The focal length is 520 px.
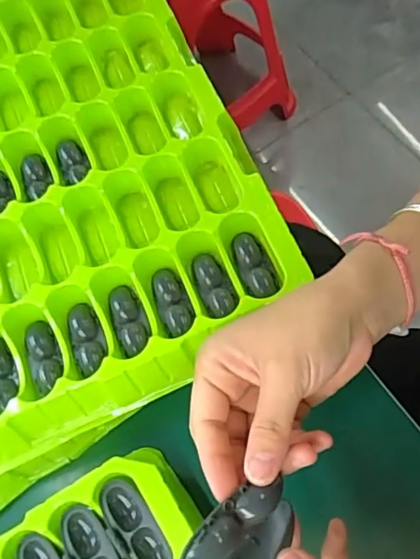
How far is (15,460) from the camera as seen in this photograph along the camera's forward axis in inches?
13.44

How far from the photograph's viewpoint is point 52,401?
33.1 cm

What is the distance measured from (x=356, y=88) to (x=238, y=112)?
1.111ft

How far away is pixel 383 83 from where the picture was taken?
55.86 inches

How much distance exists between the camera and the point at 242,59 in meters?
1.668

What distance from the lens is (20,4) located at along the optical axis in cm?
53.7

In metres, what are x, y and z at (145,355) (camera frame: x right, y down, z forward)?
(-0.037, 0.051, 0.328)

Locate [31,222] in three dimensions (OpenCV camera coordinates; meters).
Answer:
(-0.127, -0.035, 0.420)

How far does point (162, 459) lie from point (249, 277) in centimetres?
13.7

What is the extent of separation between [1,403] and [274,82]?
1162mm

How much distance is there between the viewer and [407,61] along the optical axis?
1426mm

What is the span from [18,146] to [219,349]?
285mm

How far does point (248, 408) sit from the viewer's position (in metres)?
0.270

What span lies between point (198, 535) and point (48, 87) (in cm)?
41.7

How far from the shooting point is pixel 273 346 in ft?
0.807

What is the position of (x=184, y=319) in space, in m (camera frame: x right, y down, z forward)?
(-0.014, 0.032, 0.361)

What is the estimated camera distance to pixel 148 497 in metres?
0.310
